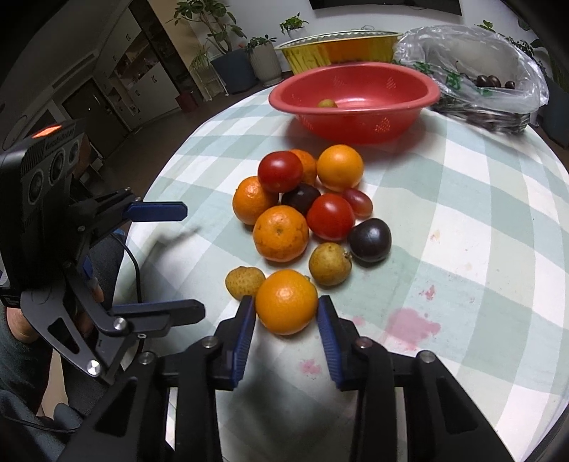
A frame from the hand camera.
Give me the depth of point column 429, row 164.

around 161mm

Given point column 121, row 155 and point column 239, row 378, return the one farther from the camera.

point column 121, row 155

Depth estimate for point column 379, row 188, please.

around 164mm

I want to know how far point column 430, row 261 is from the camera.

around 121mm

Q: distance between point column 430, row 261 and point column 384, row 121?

around 124mm

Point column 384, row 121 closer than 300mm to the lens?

yes

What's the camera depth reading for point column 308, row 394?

around 104mm

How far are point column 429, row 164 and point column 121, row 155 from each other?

around 4362mm

